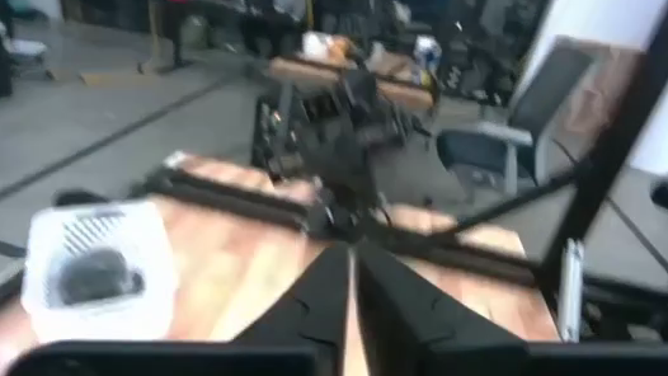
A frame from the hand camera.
Operator: What's the range from the camera to the point at column 76, row 160?
Robot: 8.7 feet
Operator: What's the range from the camera to the point at column 255, row 31?
Robot: 15.4 feet
Operator: What's the range from the camera to the point at column 123, row 43?
Robot: 16.8 feet
Operator: What's the range from the camera to the point at column 165, row 304?
Robot: 1.5 feet
Operator: What's the range from the camera to the point at column 502, row 263?
Robot: 2.4 feet
Operator: What's the range from the camera to the point at column 424, row 188?
Robot: 9.2 feet
